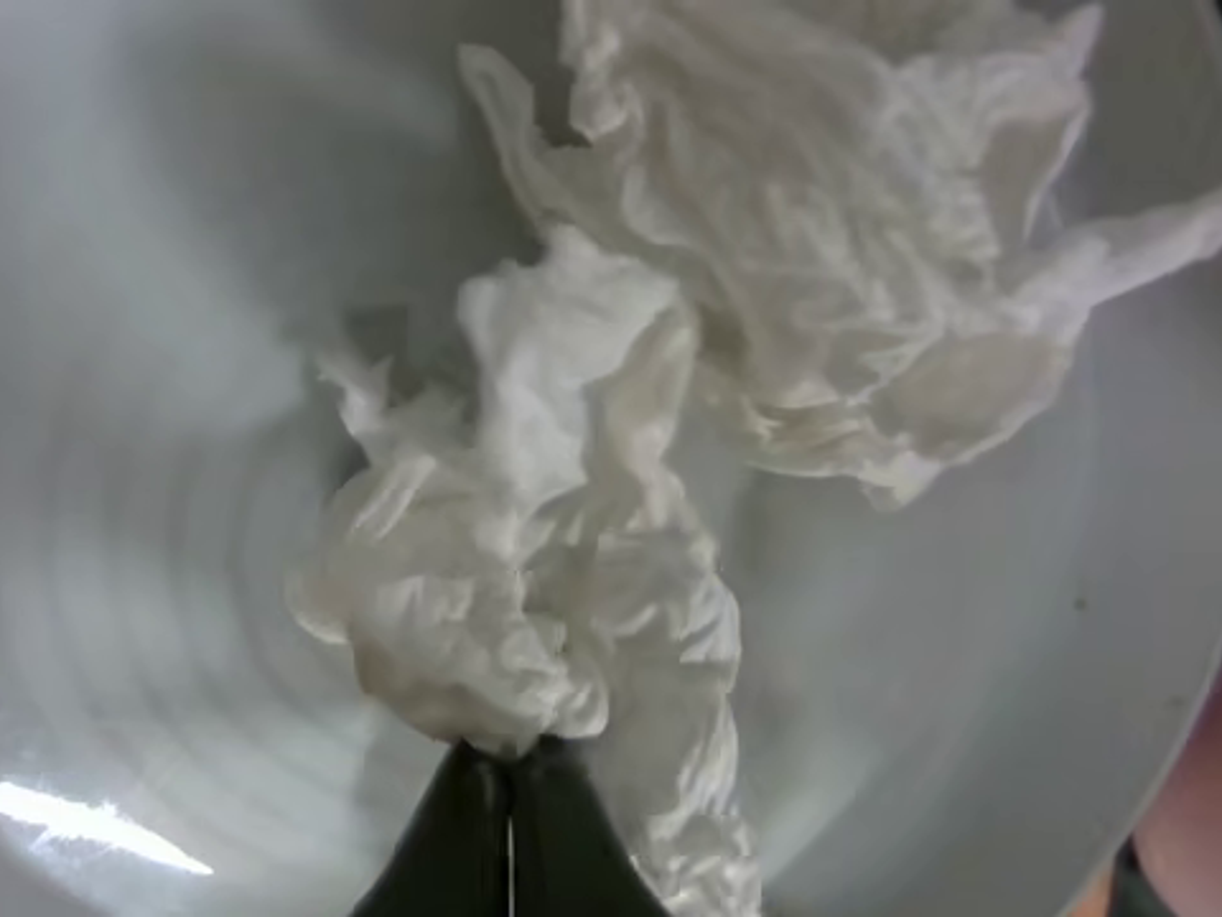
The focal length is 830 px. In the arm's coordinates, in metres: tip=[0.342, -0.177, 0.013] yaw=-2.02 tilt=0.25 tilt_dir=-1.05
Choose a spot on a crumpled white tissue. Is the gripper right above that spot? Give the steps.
Crumpled white tissue: pixel (528, 548)
Where the gripper would land: (492, 675)
Error right in the picture ≈ 0.003 m
Error up in the picture ≈ 0.022 m
Picture right, in the arm's axes = (cos(yaw), sin(yaw)) = (cos(-2.02), sin(-2.02)) = (-0.434, -0.901)
Picture up, in the arm's axes = (-sin(yaw), cos(yaw)) = (0.901, -0.434)
Move = error right * picture right + error up * picture up = 0.003 * (-0.434, -0.901) + 0.022 * (0.901, -0.434) = (0.019, -0.012) m
Target = tip + move = (0.342, -0.177) + (0.019, -0.012) = (0.361, -0.189) m
Distance to move = sqrt(0.019^2 + (-0.012)^2) = 0.022 m
Lined up (within 0.02 m)? 0.022 >= 0.02, so no
